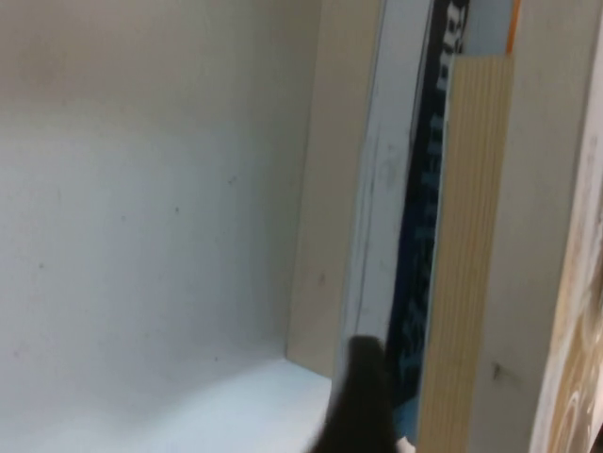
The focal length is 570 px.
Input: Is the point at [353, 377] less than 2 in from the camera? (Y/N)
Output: N
